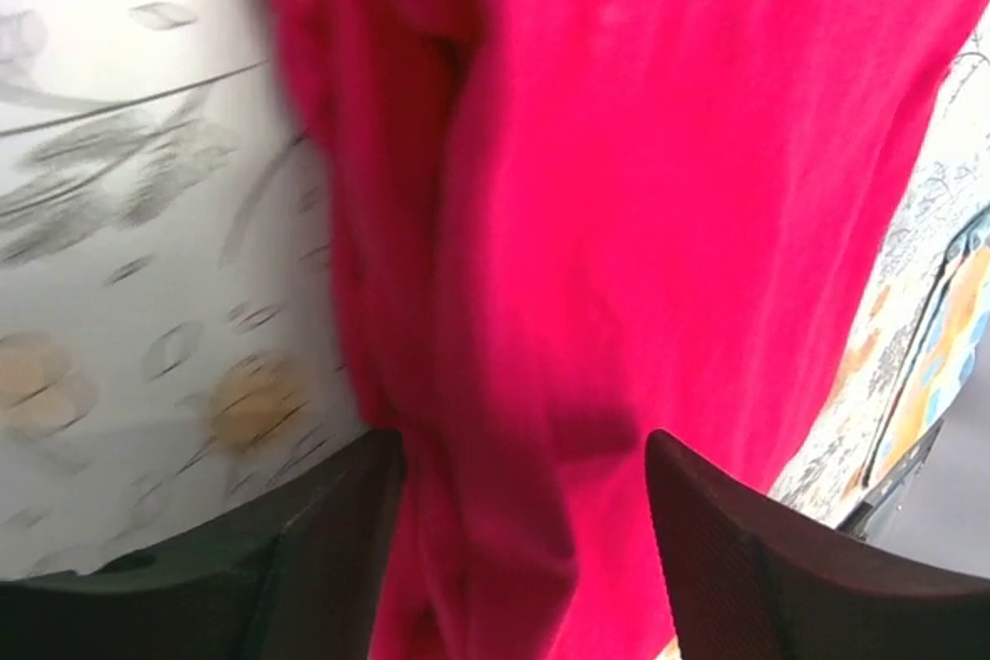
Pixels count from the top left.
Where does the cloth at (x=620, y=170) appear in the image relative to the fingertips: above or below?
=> above
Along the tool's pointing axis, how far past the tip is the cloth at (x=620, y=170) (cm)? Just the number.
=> 2.5
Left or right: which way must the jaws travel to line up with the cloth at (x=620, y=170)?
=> right
